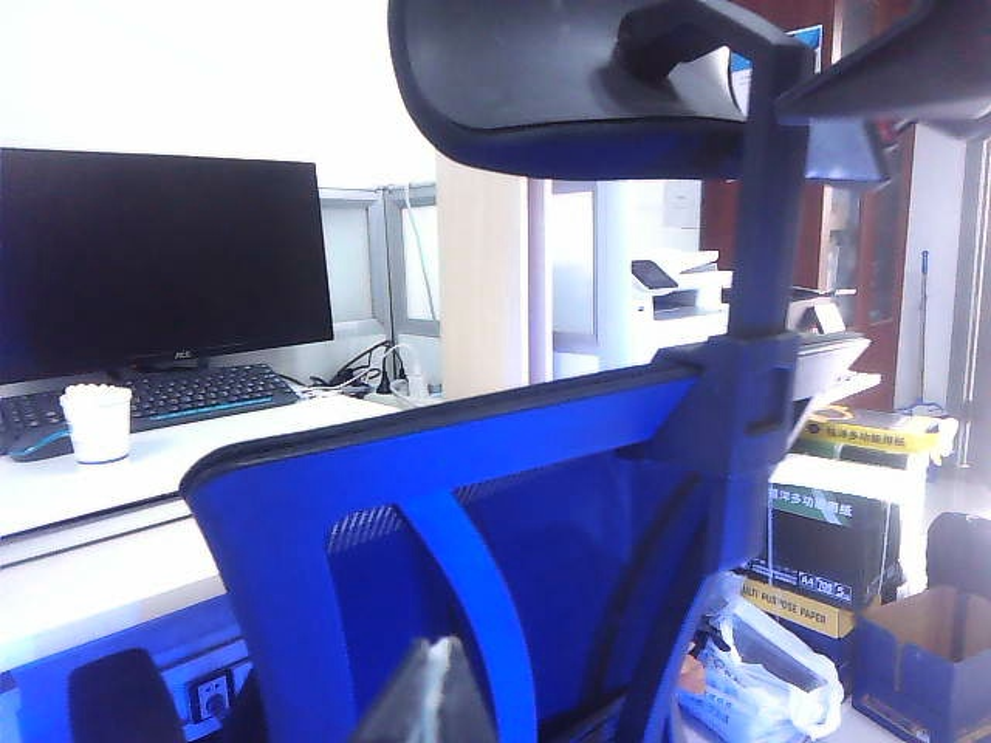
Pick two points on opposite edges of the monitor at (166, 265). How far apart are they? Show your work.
Physical span: about 32.0 cm
Edges: (166, 157), (166, 359)
Span in the image = 359 - 157 = 202 px
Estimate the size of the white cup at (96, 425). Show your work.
Physical span: about 9.4 cm
Edges: (96, 386), (96, 463)
Span in the image = 463 - 386 = 77 px
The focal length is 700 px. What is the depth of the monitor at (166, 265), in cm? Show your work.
Depth = focal length * physical span / span in the image = 700 * 32.0 / 202 = 110.9 cm
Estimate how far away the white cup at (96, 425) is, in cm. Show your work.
Depth = focal length * physical span / span in the image = 700 * 9.4 / 77 = 85.5 cm
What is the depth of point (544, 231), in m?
1.068
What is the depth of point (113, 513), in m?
0.795
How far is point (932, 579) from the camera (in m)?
1.712
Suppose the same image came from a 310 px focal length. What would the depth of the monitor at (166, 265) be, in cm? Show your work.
Depth = focal length * physical span / span in the image = 310 * 32.0 / 202 = 49.1 cm
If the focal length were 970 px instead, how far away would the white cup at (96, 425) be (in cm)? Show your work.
Depth = focal length * physical span / span in the image = 970 * 9.4 / 77 = 118.4 cm
